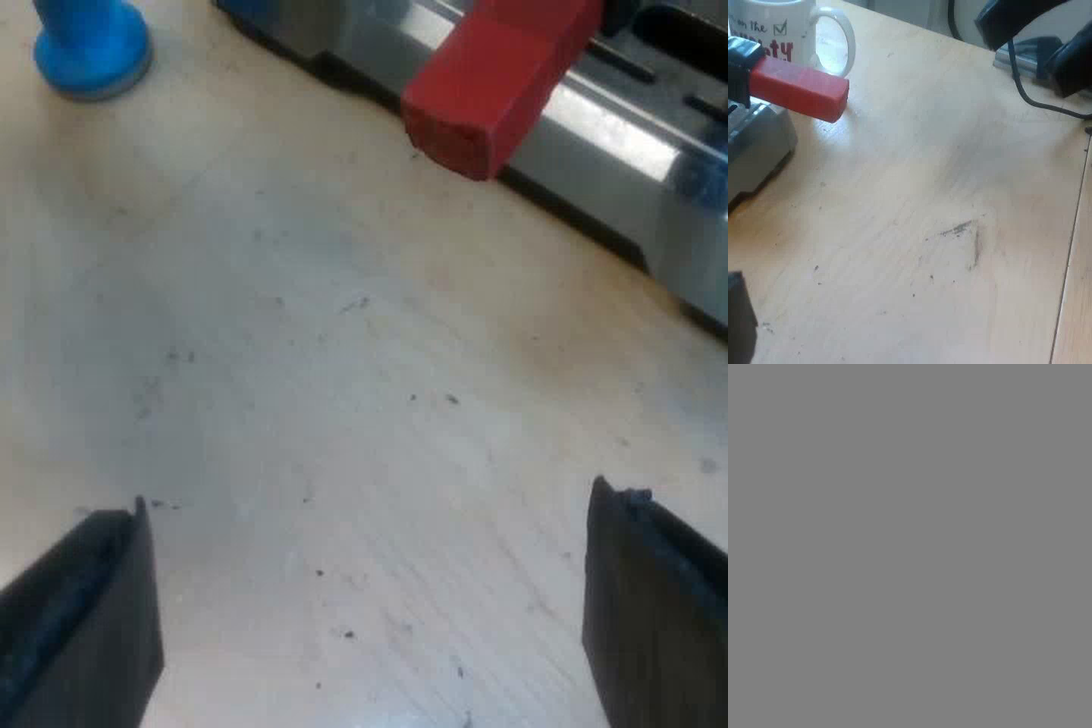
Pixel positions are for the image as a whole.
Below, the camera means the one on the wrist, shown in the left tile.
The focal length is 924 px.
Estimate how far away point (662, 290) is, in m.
0.327
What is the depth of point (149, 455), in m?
0.324
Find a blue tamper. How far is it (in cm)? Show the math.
Position in the image: (91, 46)
Opposite edges: (34, 50), (152, 50)
Span in pixels = 152 - 34 = 118 px
Physical span ≈ 5.1 cm
Distance = focal length * physical span / span in pixels = 924 * 5.1 / 118 = 39.9 cm
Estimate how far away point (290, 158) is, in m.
0.378
